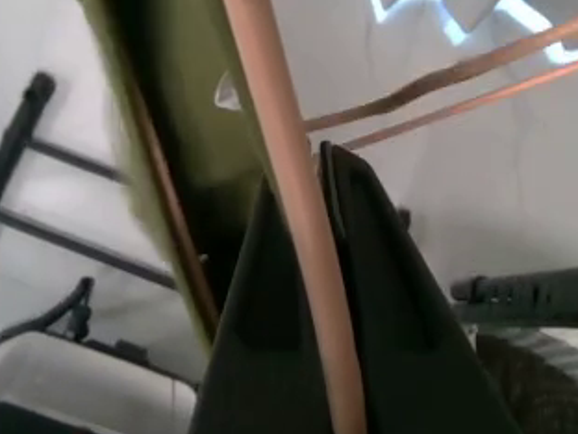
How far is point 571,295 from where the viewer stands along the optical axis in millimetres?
443

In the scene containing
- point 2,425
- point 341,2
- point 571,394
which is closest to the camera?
point 2,425

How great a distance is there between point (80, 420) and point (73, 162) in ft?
1.596

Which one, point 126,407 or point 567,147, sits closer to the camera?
point 126,407

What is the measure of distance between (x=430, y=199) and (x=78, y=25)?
0.761 m

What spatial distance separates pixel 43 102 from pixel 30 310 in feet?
1.250

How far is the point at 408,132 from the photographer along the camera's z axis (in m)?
1.180

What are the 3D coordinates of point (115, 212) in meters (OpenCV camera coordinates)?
(-0.317, -0.009, 1.091)

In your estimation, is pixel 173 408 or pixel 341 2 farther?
pixel 341 2

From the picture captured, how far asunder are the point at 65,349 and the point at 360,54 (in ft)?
2.525

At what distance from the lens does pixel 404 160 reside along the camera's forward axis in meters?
1.166

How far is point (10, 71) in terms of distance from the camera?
3.646 ft

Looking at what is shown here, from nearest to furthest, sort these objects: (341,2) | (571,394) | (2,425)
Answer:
1. (2,425)
2. (571,394)
3. (341,2)

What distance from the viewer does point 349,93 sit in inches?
46.37

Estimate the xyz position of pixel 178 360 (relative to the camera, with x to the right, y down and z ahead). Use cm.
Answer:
(-19.3, 25.0, 106.2)

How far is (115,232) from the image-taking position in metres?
1.086

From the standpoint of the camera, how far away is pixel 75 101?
111.7cm

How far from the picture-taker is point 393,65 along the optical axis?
119.6cm

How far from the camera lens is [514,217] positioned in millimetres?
1169

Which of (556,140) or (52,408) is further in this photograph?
(556,140)

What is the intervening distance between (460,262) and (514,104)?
34.2 centimetres

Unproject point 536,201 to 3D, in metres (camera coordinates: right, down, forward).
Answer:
(0.478, -0.032, 1.180)

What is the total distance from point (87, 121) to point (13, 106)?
0.469 ft
